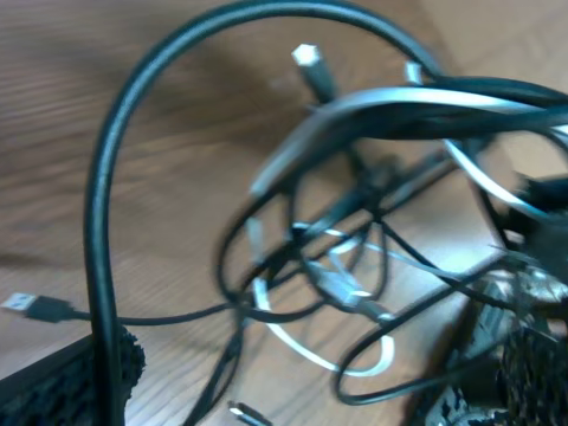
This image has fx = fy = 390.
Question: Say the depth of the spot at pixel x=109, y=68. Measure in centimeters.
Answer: 37.6

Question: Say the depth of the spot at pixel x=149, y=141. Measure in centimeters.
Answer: 37.5

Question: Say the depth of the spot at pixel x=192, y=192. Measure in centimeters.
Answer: 38.4

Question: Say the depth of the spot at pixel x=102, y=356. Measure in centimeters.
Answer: 8.4

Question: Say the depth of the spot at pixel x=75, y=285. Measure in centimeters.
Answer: 30.7

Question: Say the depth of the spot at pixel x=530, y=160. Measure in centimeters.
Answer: 81.1

